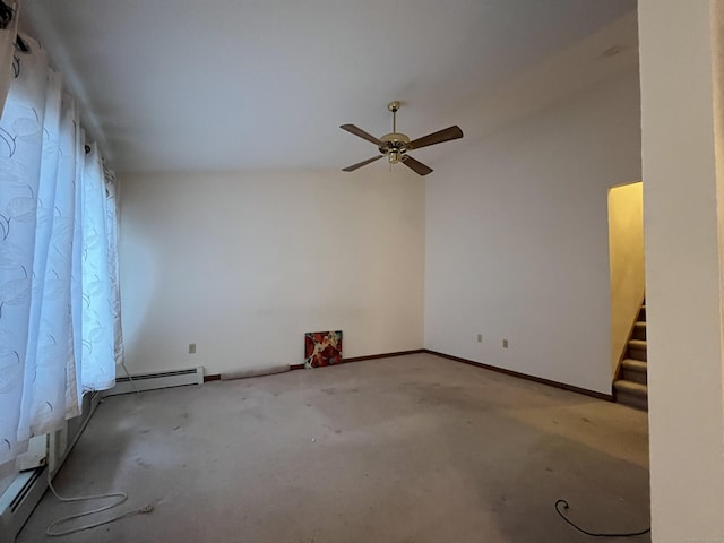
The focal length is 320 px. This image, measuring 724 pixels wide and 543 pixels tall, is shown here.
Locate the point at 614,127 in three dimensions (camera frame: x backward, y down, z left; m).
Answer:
(-3.11, -1.39, -2.44)

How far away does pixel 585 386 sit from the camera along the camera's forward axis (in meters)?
3.27

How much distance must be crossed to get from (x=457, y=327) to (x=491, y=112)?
283 centimetres

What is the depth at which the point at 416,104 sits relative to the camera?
3.01m

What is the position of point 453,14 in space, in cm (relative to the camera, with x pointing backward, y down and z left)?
(-197, -157, -55)

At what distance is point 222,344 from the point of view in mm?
3963

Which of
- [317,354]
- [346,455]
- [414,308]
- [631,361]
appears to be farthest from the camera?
[414,308]

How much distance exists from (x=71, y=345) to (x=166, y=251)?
2.32 m

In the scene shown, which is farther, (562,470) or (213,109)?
(213,109)

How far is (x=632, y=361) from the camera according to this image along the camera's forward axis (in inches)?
126

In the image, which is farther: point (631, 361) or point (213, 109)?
point (631, 361)

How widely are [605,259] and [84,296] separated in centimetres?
446

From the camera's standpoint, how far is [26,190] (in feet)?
3.95

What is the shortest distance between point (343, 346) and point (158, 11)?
12.9 ft

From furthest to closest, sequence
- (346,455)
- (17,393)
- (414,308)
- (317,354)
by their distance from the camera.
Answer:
(414,308) > (317,354) > (346,455) > (17,393)

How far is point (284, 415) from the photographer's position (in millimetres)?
2789

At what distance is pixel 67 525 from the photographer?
1.52 meters

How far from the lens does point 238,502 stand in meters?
1.66

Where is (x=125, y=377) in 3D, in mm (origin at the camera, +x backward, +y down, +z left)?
(-3451, 1131, 2533)

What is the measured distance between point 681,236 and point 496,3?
2037mm

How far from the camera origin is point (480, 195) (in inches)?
176

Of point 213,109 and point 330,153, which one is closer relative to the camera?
point 213,109

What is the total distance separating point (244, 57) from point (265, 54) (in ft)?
0.41
